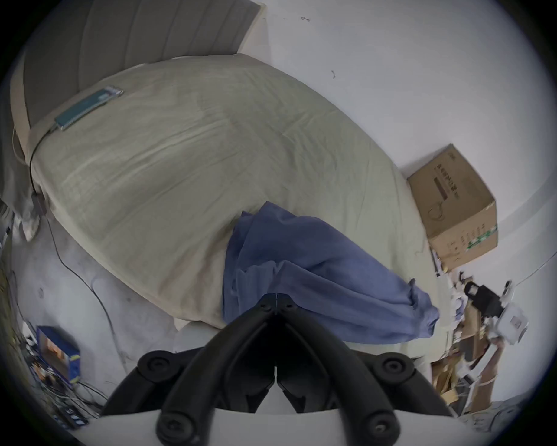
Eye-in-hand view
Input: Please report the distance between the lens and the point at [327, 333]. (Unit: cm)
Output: About 6.3cm from the camera.
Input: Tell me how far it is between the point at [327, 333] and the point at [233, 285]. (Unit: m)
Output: My estimate is 0.128m.
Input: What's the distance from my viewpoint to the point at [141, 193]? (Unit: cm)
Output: Roughly 15.9cm from the viewpoint.
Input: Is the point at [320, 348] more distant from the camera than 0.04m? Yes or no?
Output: yes
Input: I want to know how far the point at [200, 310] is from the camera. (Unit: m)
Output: Somewhere near 0.147m.
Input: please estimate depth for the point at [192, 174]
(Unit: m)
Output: That's 0.206m.
